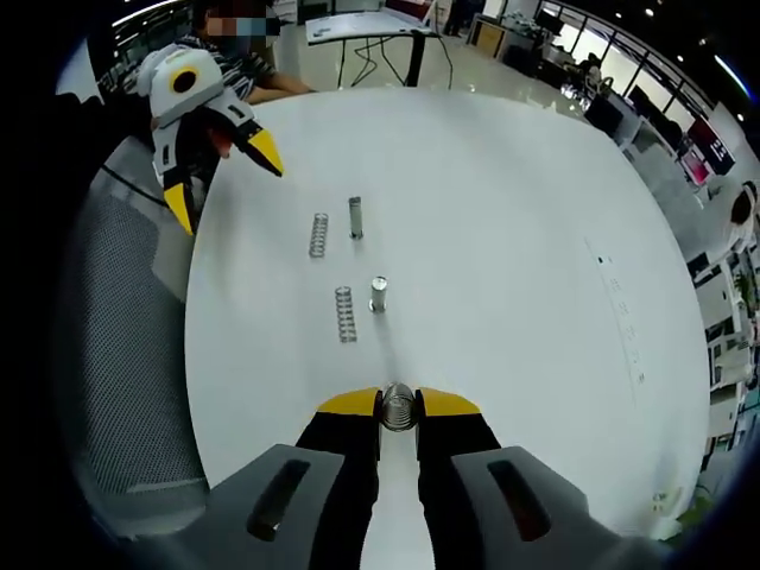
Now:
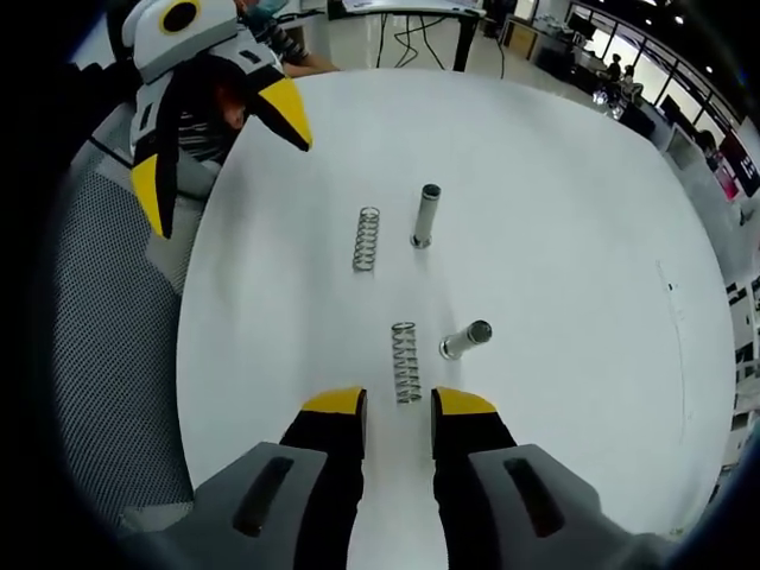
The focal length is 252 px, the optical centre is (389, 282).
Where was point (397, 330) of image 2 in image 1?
[340, 296]
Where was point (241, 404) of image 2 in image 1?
[235, 356]
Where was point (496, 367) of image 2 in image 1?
[413, 320]
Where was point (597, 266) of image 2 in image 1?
[511, 246]
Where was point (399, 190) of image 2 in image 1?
[344, 200]
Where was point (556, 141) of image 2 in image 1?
[488, 145]
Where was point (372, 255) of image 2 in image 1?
[323, 247]
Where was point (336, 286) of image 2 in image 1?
[299, 269]
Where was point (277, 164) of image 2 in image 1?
[255, 183]
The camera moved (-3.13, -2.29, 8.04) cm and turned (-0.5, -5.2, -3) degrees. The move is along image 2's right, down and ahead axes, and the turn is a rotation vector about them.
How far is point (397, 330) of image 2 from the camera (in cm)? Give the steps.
In image 1: (340, 296)
Lens distortion: small
Without the rotation = (340, 296) rotated by (0.5, 5.2, 3) degrees = (363, 292)
Parallax in y = 292 - 330 = -38 px
Pixels from centre = 292 - 282 = 10 px
Depth = (focal length · move down - pixels from centre · move ahead) / parallax = (252 · (-2.29) - 10 · 8.04) / (-38) = (-577.08 - 80.4) / (-38) = -657.48 / (-38) = 17.3 cm
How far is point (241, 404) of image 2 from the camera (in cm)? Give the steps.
In image 1: (235, 356)
Lens distortion: too large to triangulate
Depth ≈ 14.1 cm
